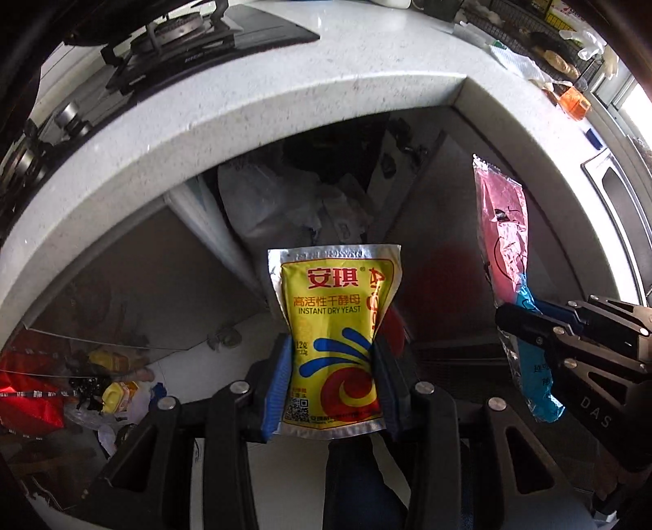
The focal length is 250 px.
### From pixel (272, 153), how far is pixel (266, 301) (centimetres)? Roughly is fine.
About 44 centimetres.

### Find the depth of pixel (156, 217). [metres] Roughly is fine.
Close to 0.21 metres.

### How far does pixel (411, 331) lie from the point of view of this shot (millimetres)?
Around 748 millimetres.

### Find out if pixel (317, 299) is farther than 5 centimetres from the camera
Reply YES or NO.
YES

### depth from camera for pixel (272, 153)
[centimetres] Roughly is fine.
The camera is 46 centimetres from pixel (272, 153).

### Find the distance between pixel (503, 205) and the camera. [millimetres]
Approximately 143 millimetres.

